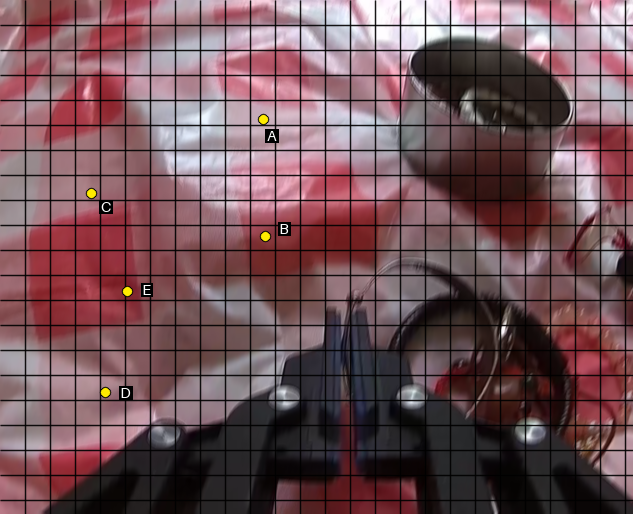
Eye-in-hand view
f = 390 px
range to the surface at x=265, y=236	14.5 centimetres
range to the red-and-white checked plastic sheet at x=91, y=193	16.0 centimetres
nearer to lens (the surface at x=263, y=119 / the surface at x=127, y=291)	The surface at x=127, y=291
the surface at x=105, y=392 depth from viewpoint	13.0 centimetres
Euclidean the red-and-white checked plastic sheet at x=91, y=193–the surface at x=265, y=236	9.2 centimetres
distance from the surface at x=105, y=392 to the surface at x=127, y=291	4.2 centimetres
